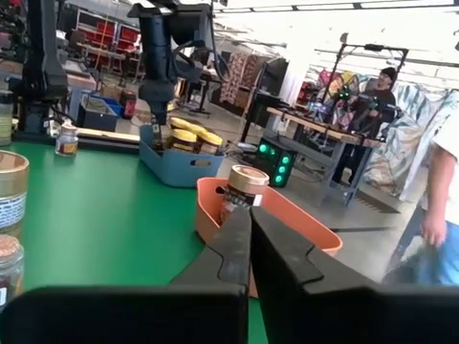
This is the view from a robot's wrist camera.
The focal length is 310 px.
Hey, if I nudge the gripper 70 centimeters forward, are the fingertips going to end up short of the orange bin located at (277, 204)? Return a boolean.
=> False
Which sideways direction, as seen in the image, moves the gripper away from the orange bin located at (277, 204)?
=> Left.
